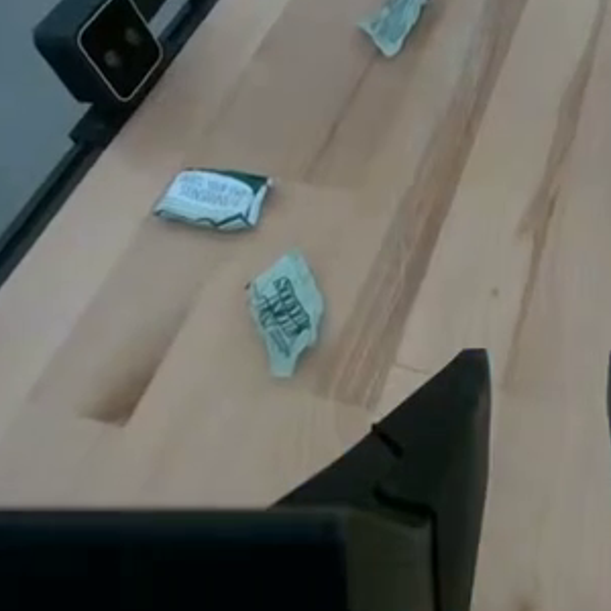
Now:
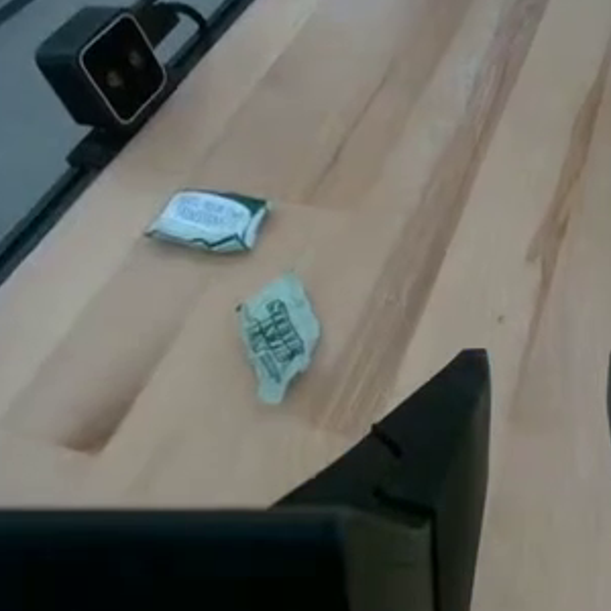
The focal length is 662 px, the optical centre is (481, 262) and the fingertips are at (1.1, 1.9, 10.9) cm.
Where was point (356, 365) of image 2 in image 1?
[360, 337]
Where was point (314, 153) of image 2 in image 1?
[312, 129]
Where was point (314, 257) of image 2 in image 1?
[316, 235]
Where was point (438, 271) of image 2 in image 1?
[434, 247]
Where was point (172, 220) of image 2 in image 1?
[177, 200]
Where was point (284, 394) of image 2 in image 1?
[294, 367]
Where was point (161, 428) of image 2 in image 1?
[180, 401]
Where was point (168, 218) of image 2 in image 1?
[173, 198]
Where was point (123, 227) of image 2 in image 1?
[130, 205]
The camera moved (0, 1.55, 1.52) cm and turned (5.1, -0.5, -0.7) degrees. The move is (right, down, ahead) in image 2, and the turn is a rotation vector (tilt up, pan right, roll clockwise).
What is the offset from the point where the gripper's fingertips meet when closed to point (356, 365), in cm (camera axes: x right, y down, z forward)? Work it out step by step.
Same point in image 1: (360, 337)
Lens distortion: small
Without the rotation = (360, 337) rotated by (-5.1, 0.5, 0.7) degrees = (363, 396)
Parallax in y = 396 - 365 = 31 px
Pixels from centre = 396 - 262 = 134 px
Depth = (focal length * move down - pixels from centre * move ahead) / parallax = (662 * 1.55 - 134 * 1.52) / 31 = (1026.1 - 203.68) / 31 = 822.42 / 31 = 26.5 cm
Right of the camera = (x - centre x) * depth / focal length = (356 - 481) * 26.5 / 662 = -5.0 cm
Down from the camera = (y - centre y) * depth / focal length = (365 - 262) * 26.5 / 662 = 4.1 cm
From the fingertips = (right, down, depth) - fingertips = (-5.0, 4.1, 26.5) - (1.1, 1.9, 10.9) = (-6.1, 2.2, 15.6) cm
Would the fingertips close on that exact spot? no
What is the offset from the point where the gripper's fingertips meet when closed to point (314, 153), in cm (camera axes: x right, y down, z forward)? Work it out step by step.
Same point in image 1: (312, 129)
Lens distortion: small
Without the rotation = (312, 129) rotated by (-5.1, 0.5, 0.7) degrees = (322, 188)
Parallax in y = 188 - 153 = 35 px
Pixels from centre = 188 - 262 = -74 px
Depth = (focal length * move down - pixels from centre * move ahead) / parallax = (662 * 1.55 - (-74) * 1.52) / 35 = (1026.1 - (-112.48)) / 35 = 1138.58 / 35 = 32.5 cm
Right of the camera = (x - centre x) * depth / focal length = (314 - 481) * 32.5 / 662 = -8.2 cm
Down from the camera = (y - centre y) * depth / focal length = (153 - 262) * 32.5 / 662 = -5.4 cm
From the fingertips = (right, down, depth) - fingertips = (-8.2, -5.4, 32.5) - (1.1, 1.9, 10.9) = (-9.3, -7.3, 21.6) cm
Would the fingertips close on that exact spot? no
